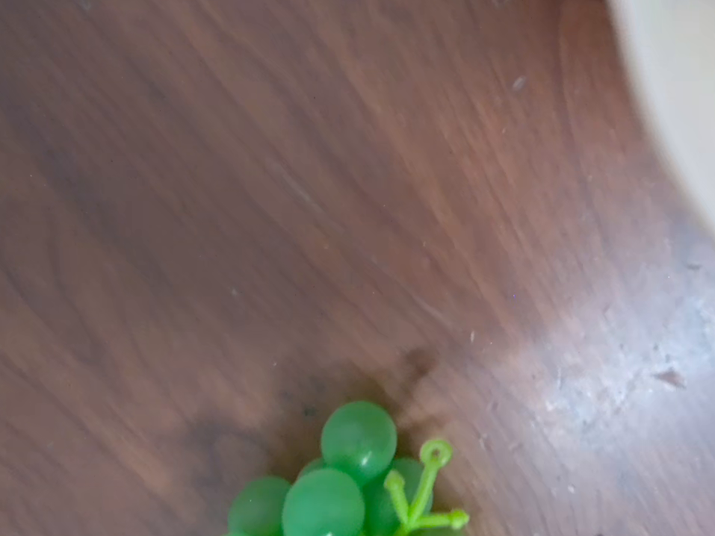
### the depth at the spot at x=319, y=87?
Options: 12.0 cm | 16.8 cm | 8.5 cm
12.0 cm

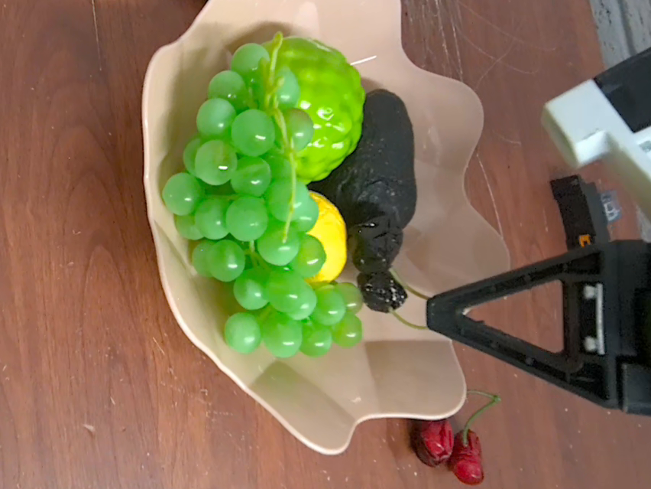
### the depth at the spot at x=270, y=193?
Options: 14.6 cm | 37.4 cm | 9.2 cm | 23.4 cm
23.4 cm

